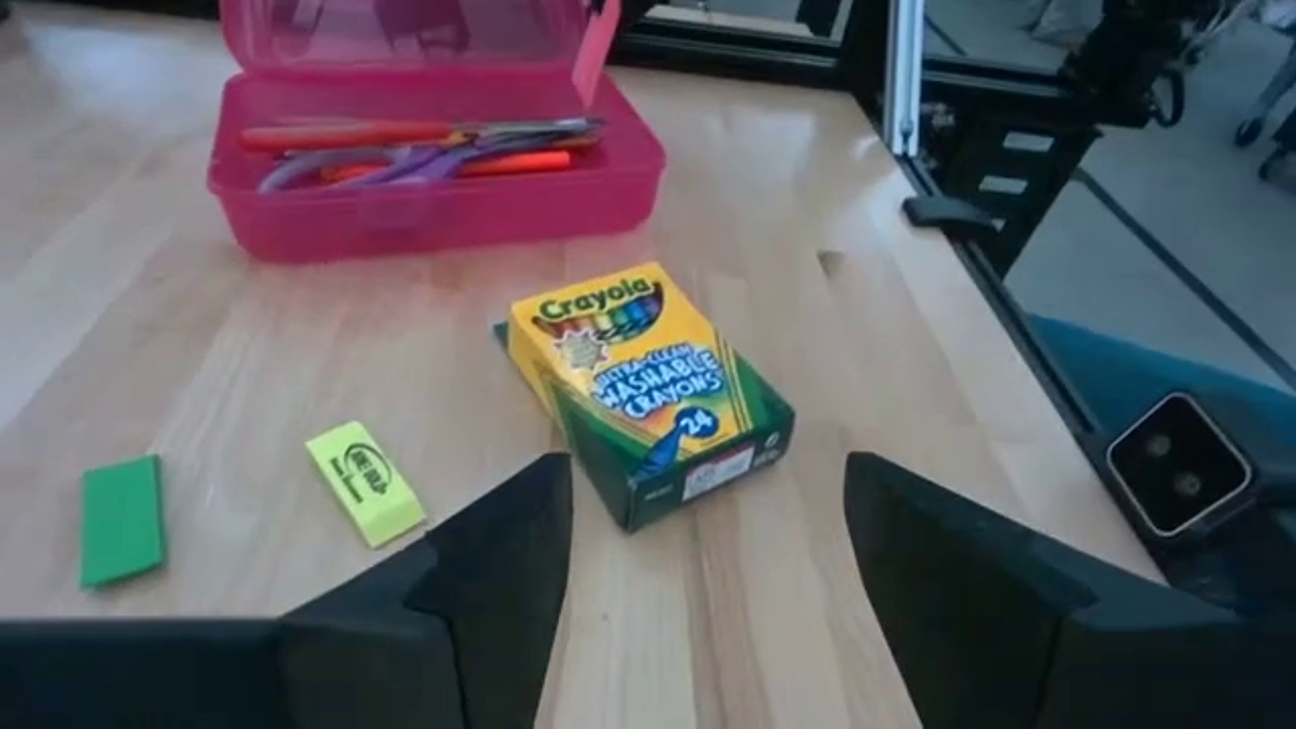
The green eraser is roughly 1 in across.
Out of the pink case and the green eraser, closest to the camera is the green eraser.
